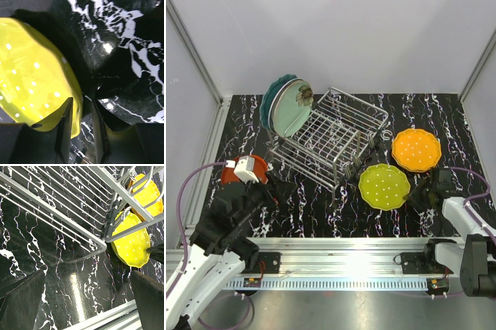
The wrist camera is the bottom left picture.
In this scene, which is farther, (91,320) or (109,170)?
(109,170)

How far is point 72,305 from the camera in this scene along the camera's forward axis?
0.35m

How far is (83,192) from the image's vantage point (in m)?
0.46

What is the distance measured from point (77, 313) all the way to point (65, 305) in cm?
3.5

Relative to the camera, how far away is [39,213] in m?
0.36

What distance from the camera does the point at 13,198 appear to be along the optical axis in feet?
1.10

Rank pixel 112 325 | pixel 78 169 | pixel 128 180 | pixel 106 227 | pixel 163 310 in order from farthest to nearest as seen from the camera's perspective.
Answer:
1. pixel 128 180
2. pixel 78 169
3. pixel 112 325
4. pixel 106 227
5. pixel 163 310

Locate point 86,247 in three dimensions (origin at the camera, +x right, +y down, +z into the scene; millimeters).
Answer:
(14, -2, 413)

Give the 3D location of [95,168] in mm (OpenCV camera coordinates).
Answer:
(17, -103, 198)

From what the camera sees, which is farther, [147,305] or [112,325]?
[112,325]

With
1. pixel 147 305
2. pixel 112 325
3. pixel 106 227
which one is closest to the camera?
pixel 147 305

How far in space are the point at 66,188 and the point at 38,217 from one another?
13.0cm

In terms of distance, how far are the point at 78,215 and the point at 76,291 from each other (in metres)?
0.20

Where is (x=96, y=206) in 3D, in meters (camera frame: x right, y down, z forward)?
(0.046, -0.128, 0.472)

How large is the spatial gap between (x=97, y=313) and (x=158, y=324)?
1.036 feet

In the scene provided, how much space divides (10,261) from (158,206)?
606mm

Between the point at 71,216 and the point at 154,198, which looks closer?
the point at 71,216

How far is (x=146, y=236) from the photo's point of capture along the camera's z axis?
1.792ft

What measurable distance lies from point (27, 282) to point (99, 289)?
31.6 cm

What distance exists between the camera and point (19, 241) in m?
0.32

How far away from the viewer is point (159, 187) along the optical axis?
769 millimetres

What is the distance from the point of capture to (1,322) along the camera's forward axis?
7.6 centimetres

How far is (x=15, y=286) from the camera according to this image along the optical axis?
97 mm
